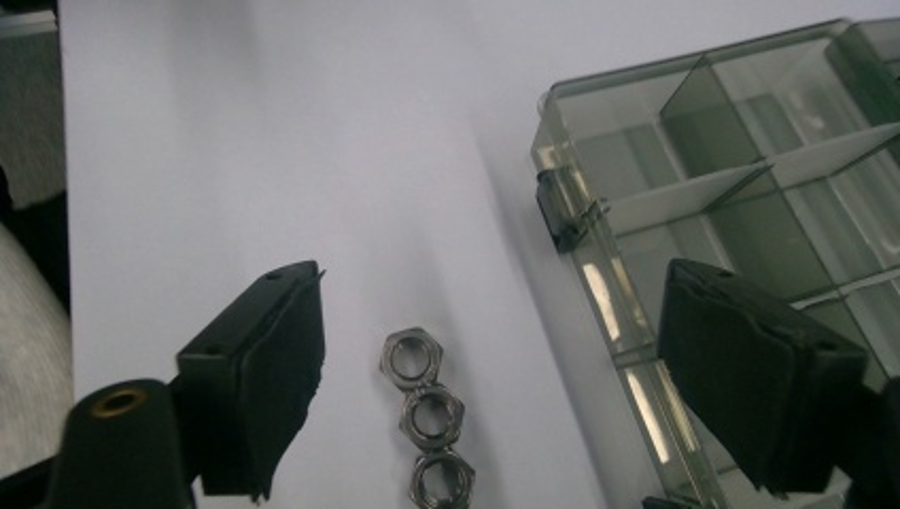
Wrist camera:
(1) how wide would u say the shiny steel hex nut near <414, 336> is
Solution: About 2.1 cm.
